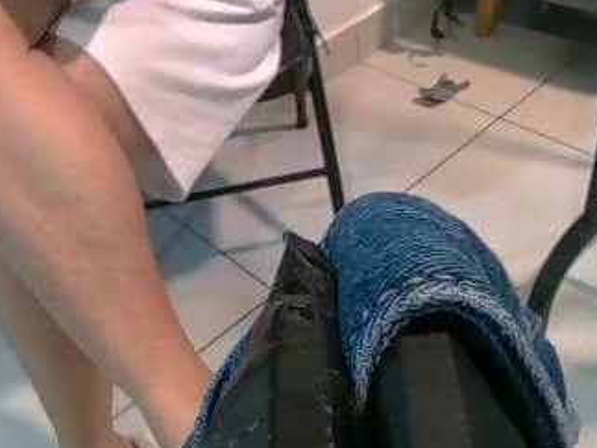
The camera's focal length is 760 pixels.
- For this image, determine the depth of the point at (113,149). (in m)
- 0.567 metres.
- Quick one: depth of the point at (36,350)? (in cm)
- 67.5 centimetres.
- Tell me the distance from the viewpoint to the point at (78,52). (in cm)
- 63.7 centimetres.
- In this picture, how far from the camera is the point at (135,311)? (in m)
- 0.544 metres.
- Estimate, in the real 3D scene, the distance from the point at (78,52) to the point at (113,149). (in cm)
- 12.5 centimetres.
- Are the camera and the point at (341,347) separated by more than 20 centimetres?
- No.
